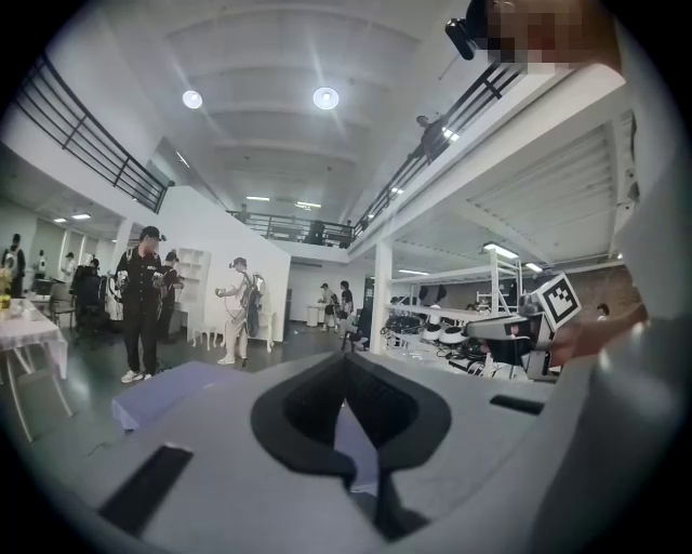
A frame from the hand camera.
Can you tell how far the surface at (429, 360) is from the camera, in feet?
Answer: 7.2 ft.
In this picture, how far from the camera is the surface at (227, 255), in feet?
Answer: 10.2 ft.
Would you say the surface at (258, 266) sits under 7 ft away from the camera? Reply YES or NO.
Answer: NO.
Checking: how far is the surface at (298, 271) from my camera right now, in feet?
Answer: 19.0 ft.
Give me the range from the camera to the surface at (356, 152). Use feet.
Answer: 15.1 ft.
What's the straight distance from the surface at (456, 226) over to the surface at (227, 255), in feet?
Answer: 15.3 ft.
